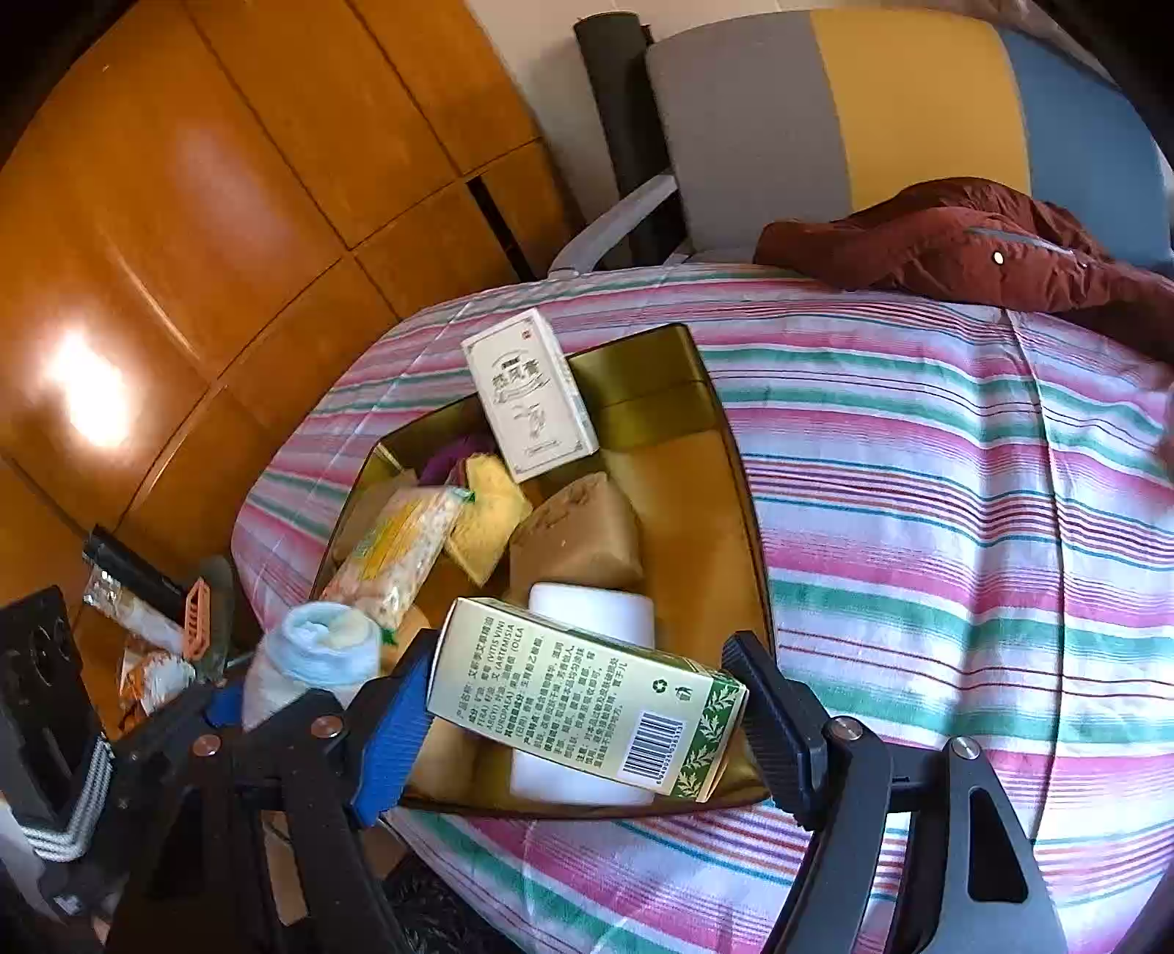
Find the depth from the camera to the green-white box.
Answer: 3.6 in
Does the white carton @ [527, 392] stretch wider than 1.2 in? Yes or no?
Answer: yes
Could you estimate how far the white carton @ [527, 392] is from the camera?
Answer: 10.2 in
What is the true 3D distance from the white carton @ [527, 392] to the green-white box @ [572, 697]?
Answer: 8.0 in
